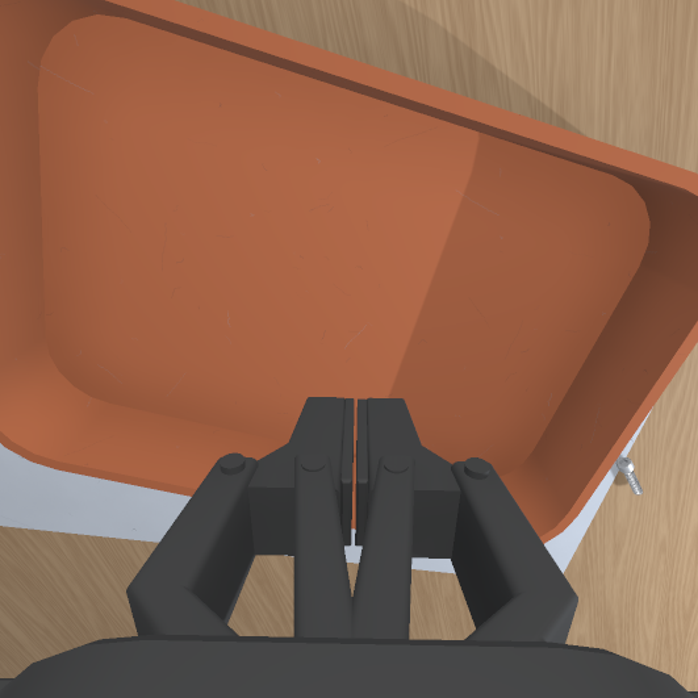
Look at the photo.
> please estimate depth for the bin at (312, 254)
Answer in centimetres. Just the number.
23.0
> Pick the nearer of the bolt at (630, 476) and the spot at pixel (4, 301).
spot at pixel (4, 301)
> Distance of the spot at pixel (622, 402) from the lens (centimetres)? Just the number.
21.9
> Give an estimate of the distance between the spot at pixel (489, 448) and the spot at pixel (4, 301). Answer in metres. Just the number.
0.278
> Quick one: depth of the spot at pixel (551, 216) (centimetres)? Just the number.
22.0
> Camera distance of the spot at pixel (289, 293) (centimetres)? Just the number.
24.0
